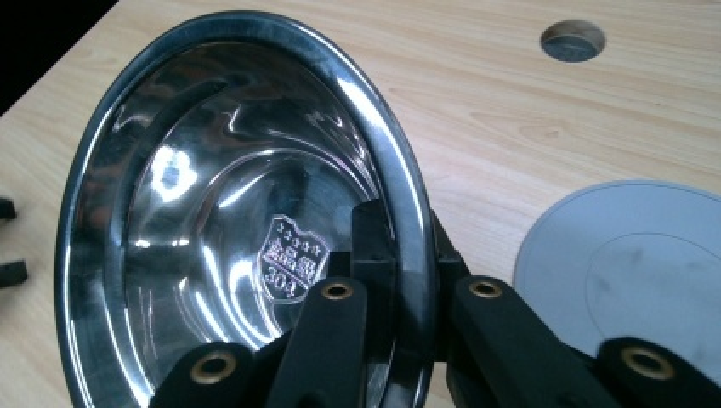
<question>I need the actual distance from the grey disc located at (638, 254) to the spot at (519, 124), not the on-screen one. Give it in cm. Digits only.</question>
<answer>12.0</answer>
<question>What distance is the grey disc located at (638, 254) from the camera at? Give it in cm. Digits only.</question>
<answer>22.7</answer>
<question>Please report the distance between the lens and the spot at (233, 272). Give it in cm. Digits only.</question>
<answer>16.4</answer>
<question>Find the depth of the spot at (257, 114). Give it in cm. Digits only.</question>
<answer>14.3</answer>
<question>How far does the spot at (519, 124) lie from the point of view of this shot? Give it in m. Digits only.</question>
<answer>0.286</answer>
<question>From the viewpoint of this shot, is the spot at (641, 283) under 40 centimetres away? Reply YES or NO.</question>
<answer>YES.</answer>
